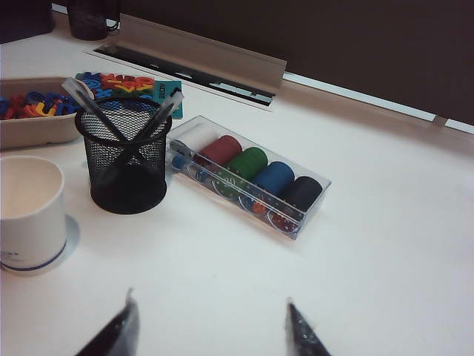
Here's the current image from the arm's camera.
The beige tray at (x=30, y=131) has a depth from the camera of 15.8 in.
The along-axis distance from the fingertips to the pen container at (x=126, y=167) works out to 8.7 in.
The side-to-side move that centers the gripper on the pen container at (x=126, y=167) is 4.2 in to the left.
The left-right offset of the beige tray at (x=30, y=131) with respect to the end effector is 9.8 in to the left.
